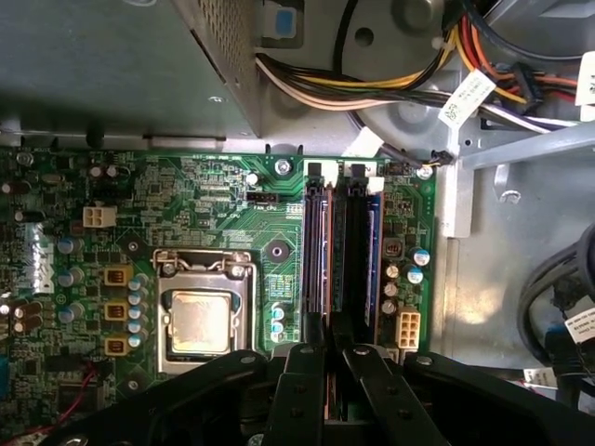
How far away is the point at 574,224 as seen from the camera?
20.7 centimetres

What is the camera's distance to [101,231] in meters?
0.190

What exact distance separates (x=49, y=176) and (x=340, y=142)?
0.498 ft

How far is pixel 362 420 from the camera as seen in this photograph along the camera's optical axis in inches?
3.55

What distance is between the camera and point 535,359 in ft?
0.684

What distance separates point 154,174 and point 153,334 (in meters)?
0.083

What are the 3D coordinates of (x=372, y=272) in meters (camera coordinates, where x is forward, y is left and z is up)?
(0.165, -0.033, -0.021)

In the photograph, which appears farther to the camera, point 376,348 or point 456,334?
point 456,334

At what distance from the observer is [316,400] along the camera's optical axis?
8.5 cm

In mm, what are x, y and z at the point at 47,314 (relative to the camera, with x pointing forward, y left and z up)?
(193, 133, -47)

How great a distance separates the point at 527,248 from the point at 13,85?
246 mm

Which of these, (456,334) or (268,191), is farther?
(456,334)

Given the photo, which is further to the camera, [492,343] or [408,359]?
[492,343]

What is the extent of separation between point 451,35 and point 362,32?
0.050 meters

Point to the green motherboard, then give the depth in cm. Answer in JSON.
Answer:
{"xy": [215, 186], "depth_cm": 18.9}

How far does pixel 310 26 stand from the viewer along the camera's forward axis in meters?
0.191

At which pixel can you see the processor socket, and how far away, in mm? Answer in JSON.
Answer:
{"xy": [200, 321], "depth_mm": 189}

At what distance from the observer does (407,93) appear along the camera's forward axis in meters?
0.183

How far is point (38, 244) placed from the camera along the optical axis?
0.626 ft
